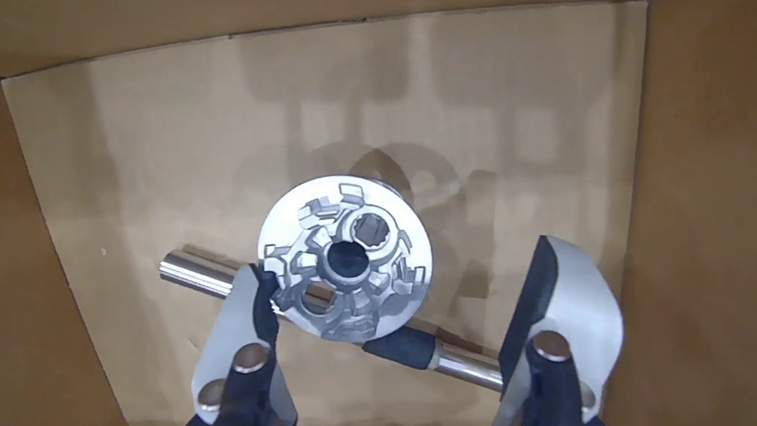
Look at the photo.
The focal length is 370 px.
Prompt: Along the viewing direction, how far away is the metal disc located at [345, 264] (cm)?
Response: Approx. 12.6 cm

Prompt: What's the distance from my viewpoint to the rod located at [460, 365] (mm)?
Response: Approx. 183 mm

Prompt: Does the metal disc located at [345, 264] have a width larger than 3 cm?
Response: Yes

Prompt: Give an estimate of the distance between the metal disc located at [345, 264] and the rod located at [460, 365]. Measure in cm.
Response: Approx. 9.1 cm

